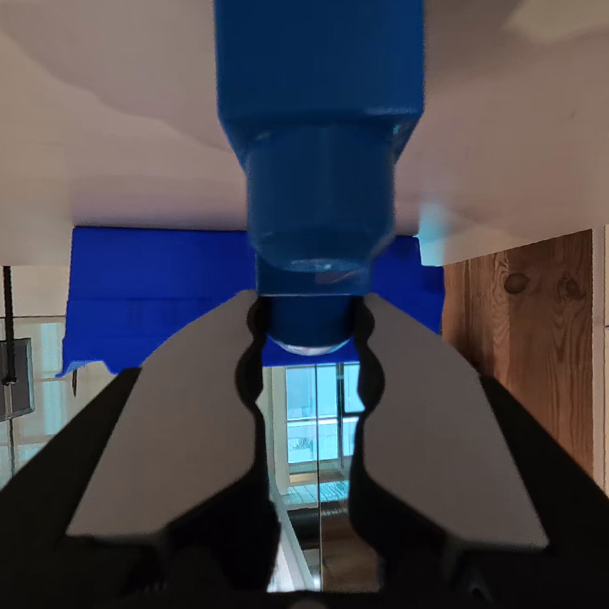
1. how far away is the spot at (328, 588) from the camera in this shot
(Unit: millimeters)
about 3471 mm
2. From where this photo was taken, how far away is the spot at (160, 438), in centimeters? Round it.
about 8 cm
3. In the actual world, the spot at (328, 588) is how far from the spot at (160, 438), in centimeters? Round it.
about 413 cm
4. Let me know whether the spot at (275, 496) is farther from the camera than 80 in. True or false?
true
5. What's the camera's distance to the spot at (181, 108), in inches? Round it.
about 6 in
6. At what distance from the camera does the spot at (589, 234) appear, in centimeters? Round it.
about 67 cm
